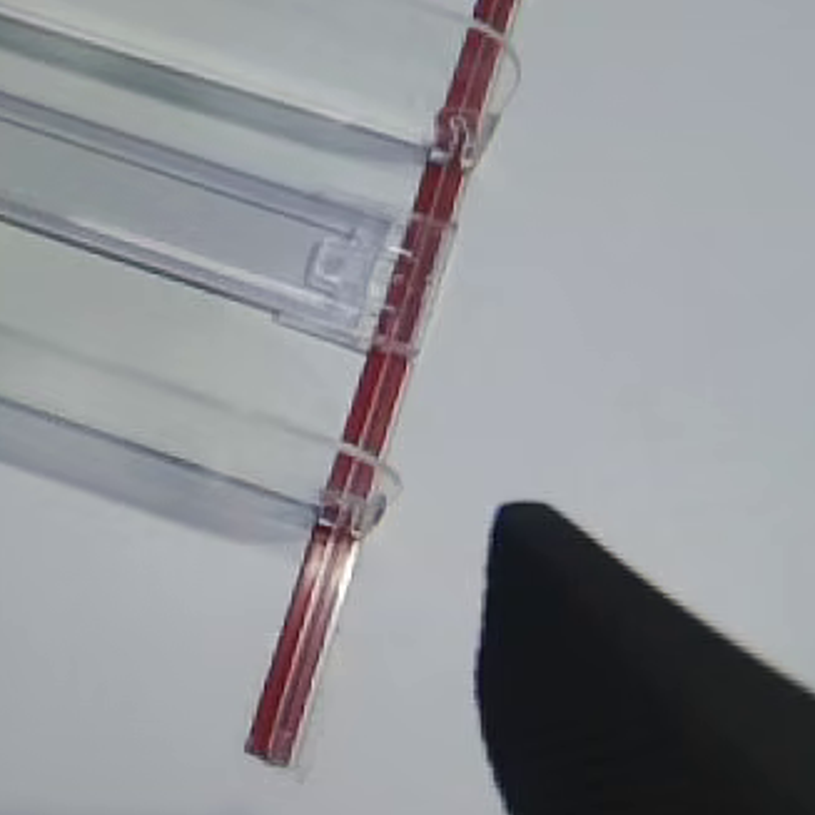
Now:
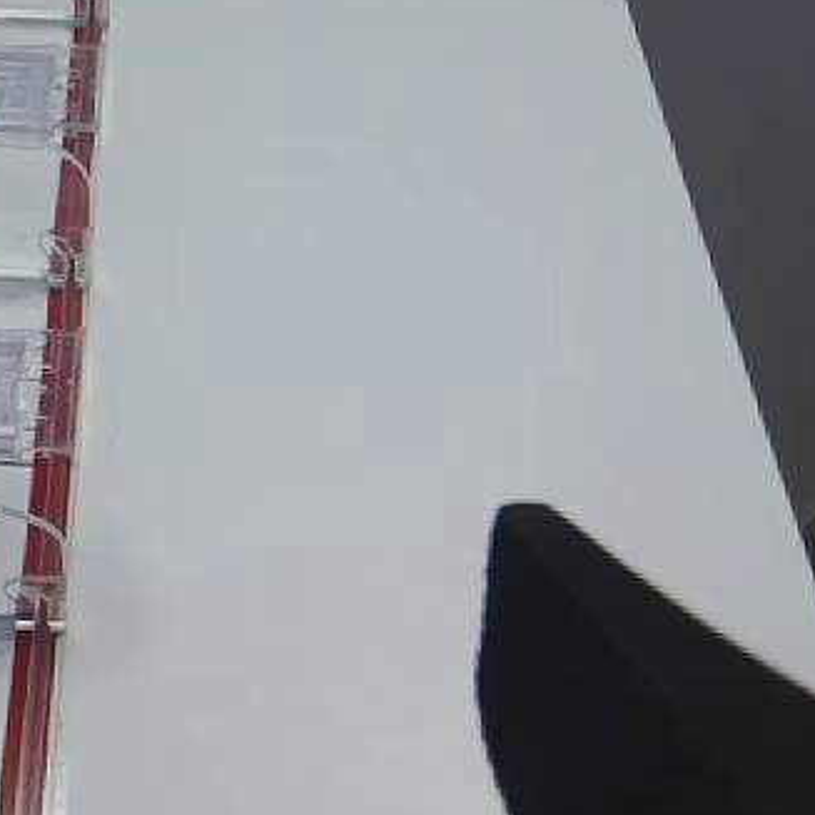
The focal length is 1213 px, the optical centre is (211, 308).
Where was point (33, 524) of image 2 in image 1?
[355, 420]
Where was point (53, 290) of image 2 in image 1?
[432, 164]
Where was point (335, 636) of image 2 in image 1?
hidden
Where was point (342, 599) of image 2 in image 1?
hidden
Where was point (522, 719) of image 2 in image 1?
on the gripper
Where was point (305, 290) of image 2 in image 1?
[706, 237]
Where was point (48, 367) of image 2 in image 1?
[407, 253]
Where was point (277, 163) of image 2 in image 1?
[717, 72]
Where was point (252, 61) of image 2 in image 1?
out of view
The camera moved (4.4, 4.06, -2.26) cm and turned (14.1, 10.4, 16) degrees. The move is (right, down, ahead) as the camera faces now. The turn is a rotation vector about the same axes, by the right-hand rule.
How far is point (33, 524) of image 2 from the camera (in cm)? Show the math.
In image 1: (355, 420)
Lens distortion: small
Corrected for the turn = (355, 420) rotated by (-14.1, -10.4, -16) degrees = (207, 713)
Shift in y = 713 - 524 = 189 px
Pixels from centre = 713 - 308 = 405 px
Depth = (focal length · move down - pixels from centre · move ahead) / shift = (1213 · 4.06 - 405 · (-2.26)) / 189 = (4924.78 - (-915.3)) / 189 = 5840.08 / 189 = 30.9 cm
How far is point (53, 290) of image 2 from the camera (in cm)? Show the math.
In image 1: (432, 164)
Lens distortion: small
Corrected for the turn = (432, 164) rotated by (-14.1, -10.4, -16) degrees = (205, 437)
Shift in x = 205 - 53 = 152 px
Pixels from centre = 205 - 211 = -6 px
Depth = (focal length · move right - pixels from centre · move ahead) / shift = (1213 · 4.4 - (-6) · (-2.26)) / 152 = (5337.2 - 13.56) / 152 = 5323.64 / 152 = 35.0 cm
